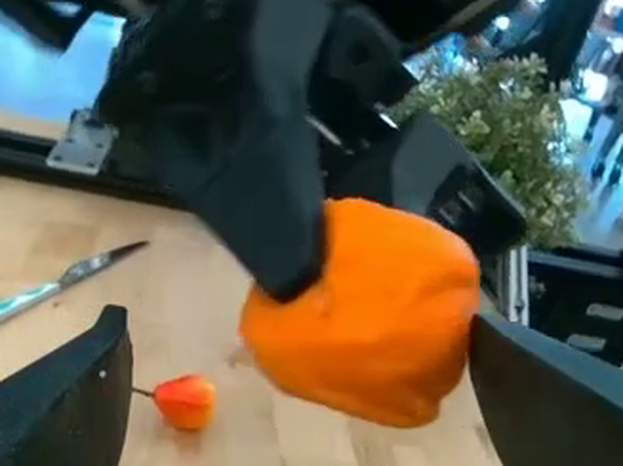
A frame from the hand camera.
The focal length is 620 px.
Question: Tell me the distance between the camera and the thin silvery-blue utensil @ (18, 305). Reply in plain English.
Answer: The distance from the camera to the thin silvery-blue utensil @ (18, 305) comes out to 39.5 cm.

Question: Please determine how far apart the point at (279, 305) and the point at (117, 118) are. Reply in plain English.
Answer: As the crow flies, the point at (279, 305) to the point at (117, 118) is 7.3 cm.

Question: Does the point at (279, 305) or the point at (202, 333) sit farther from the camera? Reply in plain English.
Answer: Comparing the point at (202, 333) and the point at (279, 305), the more distant object is the point at (202, 333).

